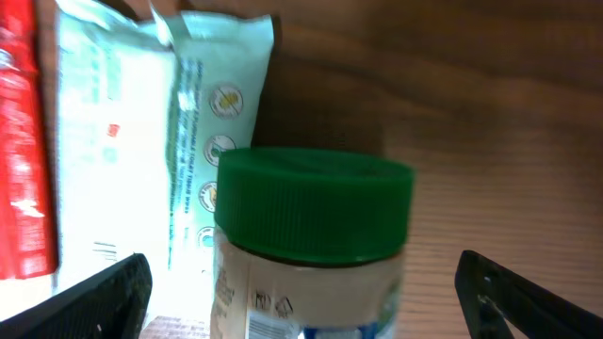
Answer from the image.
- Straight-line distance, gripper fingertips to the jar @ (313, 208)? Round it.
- 0.03m
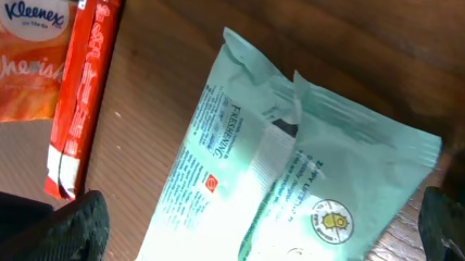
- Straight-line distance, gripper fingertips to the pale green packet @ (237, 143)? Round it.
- 0.03m
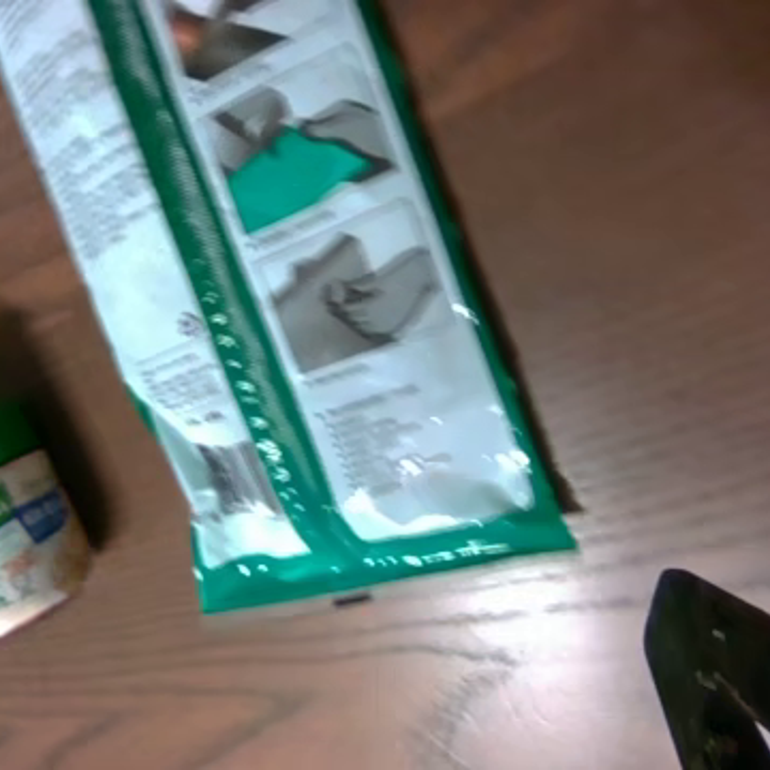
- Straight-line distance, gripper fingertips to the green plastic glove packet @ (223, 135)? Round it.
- 0.17m
